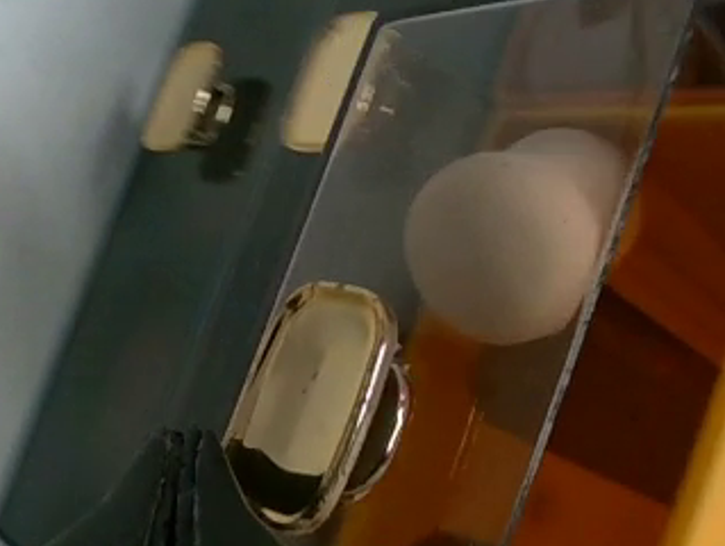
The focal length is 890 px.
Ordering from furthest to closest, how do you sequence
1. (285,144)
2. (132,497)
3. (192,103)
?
(192,103), (285,144), (132,497)

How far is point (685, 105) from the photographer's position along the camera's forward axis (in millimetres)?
184

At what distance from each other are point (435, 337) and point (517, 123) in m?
0.05

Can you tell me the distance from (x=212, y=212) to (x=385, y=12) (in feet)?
0.28

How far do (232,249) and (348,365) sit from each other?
8.3 centimetres

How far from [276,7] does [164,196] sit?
0.237 feet

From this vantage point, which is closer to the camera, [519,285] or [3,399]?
[519,285]

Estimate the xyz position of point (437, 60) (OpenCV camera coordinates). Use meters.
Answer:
(0.017, -0.050, 0.221)

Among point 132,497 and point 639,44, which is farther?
point 639,44

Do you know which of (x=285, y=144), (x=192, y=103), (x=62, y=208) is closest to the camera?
(x=285, y=144)

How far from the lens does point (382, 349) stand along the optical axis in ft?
0.64

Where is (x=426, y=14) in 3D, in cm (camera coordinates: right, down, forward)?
(1.5, -6.2, 22.6)

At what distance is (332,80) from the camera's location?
23.7cm

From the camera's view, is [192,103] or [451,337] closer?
[451,337]

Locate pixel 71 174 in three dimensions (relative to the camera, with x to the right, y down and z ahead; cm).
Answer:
(-10.5, -3.6, 31.4)

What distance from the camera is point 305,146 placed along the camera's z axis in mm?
238

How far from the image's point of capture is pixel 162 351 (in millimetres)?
277

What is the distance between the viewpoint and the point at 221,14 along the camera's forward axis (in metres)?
0.32

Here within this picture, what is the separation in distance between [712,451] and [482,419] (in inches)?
1.67

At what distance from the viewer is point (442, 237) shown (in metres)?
0.20

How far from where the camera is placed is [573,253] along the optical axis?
0.592 ft

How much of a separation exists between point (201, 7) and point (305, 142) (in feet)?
0.42

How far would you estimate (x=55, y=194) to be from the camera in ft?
1.02
